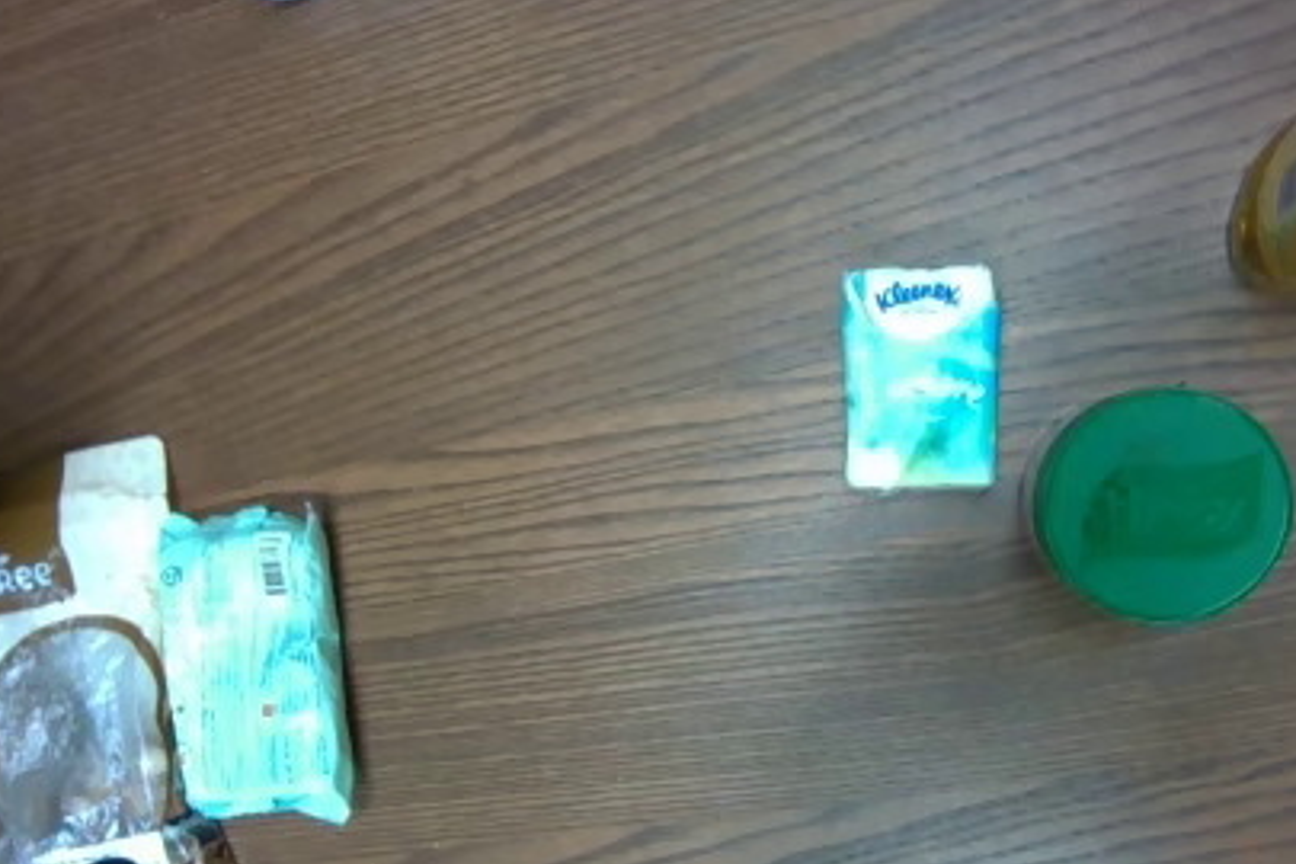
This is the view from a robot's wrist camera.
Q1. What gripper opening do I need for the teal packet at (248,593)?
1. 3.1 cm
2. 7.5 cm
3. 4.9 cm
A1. 2

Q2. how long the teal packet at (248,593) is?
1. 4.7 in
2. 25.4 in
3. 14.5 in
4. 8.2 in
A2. 1

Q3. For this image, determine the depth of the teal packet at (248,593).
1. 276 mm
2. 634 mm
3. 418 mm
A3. 3

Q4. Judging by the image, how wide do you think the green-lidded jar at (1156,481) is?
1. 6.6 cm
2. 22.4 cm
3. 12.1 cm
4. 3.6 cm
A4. 1

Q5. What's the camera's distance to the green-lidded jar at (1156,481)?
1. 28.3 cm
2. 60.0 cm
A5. 1

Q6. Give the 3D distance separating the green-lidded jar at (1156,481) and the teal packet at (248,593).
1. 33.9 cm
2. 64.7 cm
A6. 1

